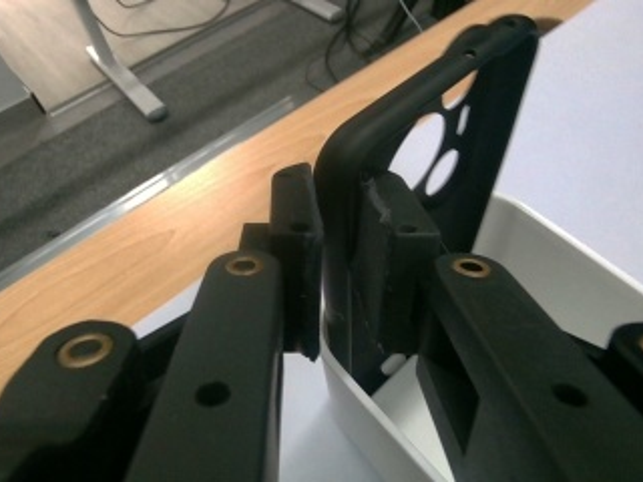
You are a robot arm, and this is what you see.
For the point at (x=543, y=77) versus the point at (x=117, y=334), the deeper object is the point at (x=543, y=77).
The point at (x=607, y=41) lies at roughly 15.2 inches from the camera.
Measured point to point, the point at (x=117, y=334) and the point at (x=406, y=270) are 2.1 inches apart.
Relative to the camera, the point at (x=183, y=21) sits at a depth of 67.6 inches.
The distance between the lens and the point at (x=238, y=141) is 51.6 inches.
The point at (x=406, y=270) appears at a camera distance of 3.3 inches.
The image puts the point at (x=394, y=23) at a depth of 62.7 inches.
